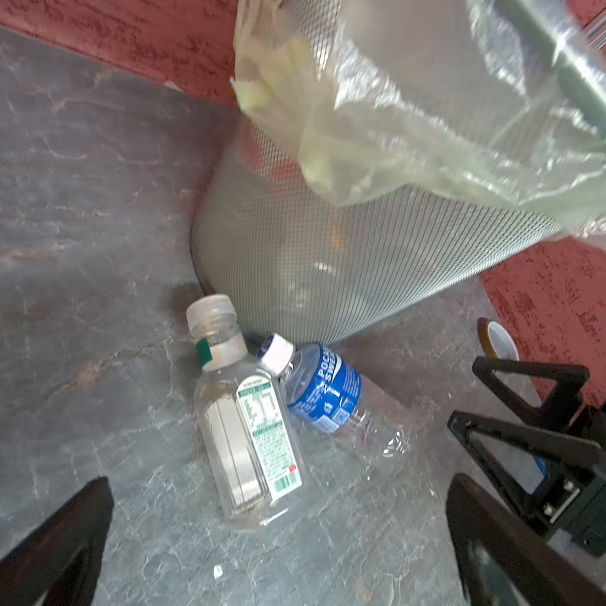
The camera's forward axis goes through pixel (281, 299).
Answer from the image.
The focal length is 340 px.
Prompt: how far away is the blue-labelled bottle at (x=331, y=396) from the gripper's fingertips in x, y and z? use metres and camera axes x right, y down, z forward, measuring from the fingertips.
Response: 0.045, 0.025, 0.195

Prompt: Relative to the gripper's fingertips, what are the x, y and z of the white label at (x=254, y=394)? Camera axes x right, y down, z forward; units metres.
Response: -0.017, 0.013, 0.156

